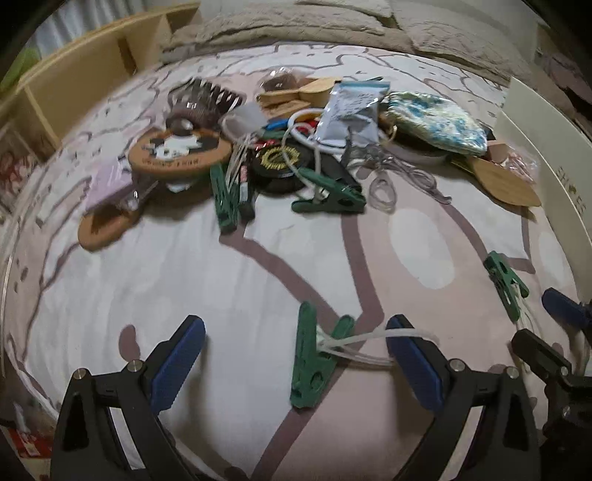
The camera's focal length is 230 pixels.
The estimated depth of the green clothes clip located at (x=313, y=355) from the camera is 10.5 cm.
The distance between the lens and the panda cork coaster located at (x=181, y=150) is 16.3 cm.
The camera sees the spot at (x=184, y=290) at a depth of 13.4 cm.
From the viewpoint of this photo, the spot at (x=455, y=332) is 10.5 cm away.
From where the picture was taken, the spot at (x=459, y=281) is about 12.0 cm away.
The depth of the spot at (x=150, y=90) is 40.3 cm.
